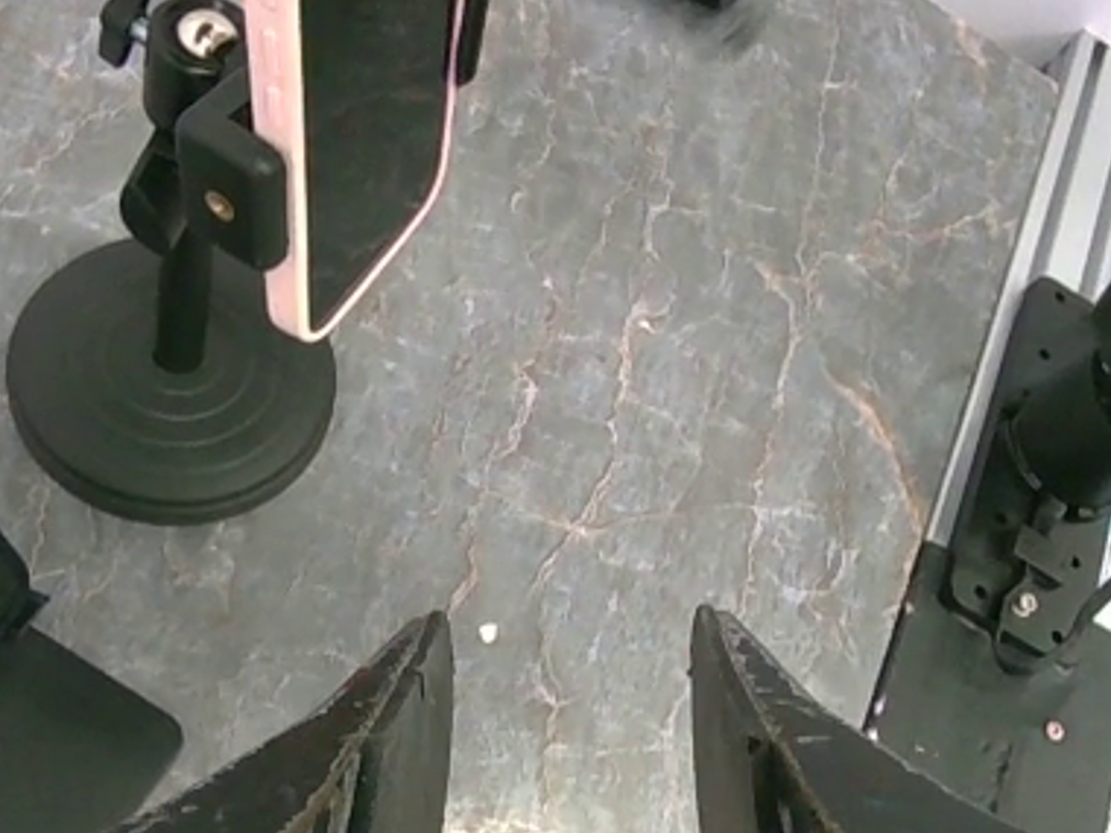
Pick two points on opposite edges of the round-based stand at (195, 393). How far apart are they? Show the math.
Real size ~ 10.9 cm
Edges: (10, 354), (328, 422)
Size in pixels = sqrt((328 - 10)**2 + (422 - 354)**2) = 325 px
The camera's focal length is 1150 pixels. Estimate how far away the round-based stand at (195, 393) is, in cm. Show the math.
Distance = focal length * real size / size in pixels = 1150 * 10.9 / 325 = 38.6 cm
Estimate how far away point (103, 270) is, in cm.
40.7
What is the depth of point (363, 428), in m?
0.434
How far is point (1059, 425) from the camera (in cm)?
48.8
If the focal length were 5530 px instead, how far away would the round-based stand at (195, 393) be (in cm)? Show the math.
Distance = focal length * real size / size in pixels = 5530 * 10.9 / 325 = 185.5 cm
